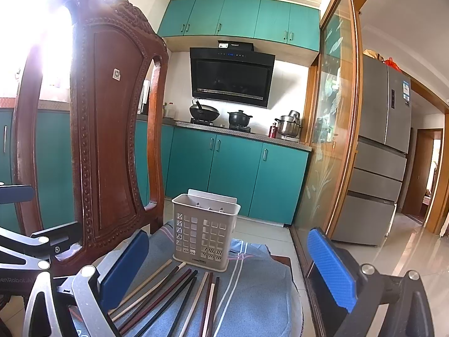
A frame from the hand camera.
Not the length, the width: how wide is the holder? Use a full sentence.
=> The holder is roughly 133 mm across.
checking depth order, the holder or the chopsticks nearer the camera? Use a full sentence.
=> From the camera's viewpoint, the closer of the holder and the chopsticks is the chopsticks.
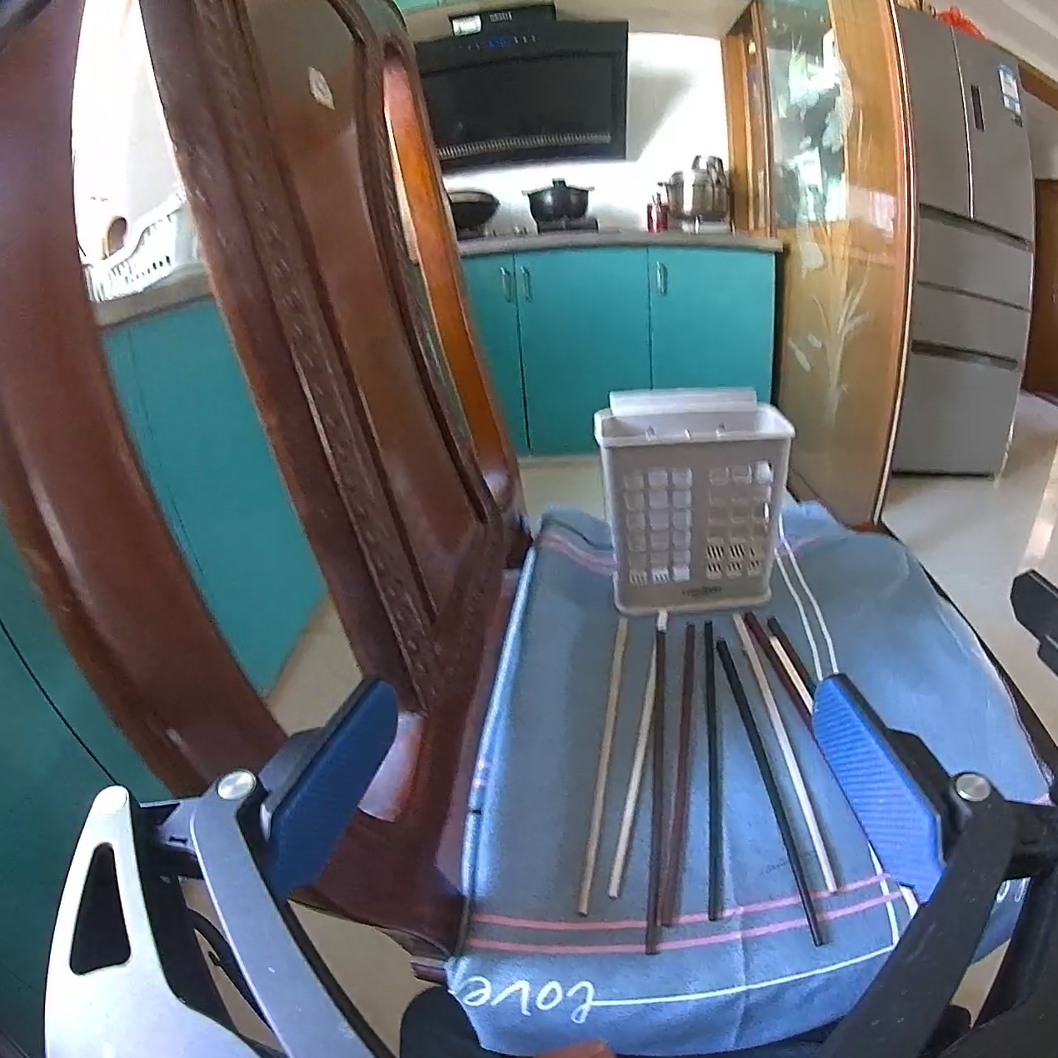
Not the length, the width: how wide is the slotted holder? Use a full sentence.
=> The slotted holder is roughly 137 mm across.
